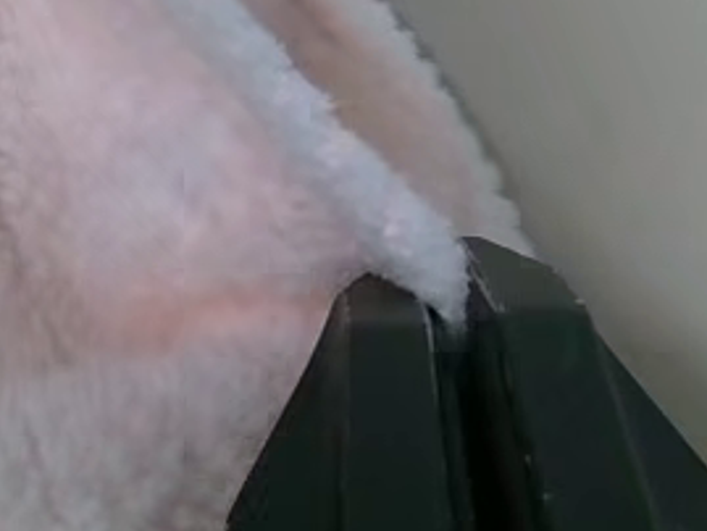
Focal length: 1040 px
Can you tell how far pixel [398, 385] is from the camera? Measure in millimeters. 70 millimetres
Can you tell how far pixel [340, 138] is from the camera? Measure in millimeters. 97 millimetres
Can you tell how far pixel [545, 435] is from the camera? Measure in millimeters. 65 millimetres
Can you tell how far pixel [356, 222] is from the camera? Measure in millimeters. 90 millimetres
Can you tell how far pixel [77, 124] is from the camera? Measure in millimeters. 106 millimetres
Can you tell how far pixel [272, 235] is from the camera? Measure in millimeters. 96 millimetres
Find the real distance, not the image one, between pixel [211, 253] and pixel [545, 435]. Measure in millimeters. 42 millimetres
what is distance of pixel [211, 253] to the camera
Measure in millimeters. 96 millimetres
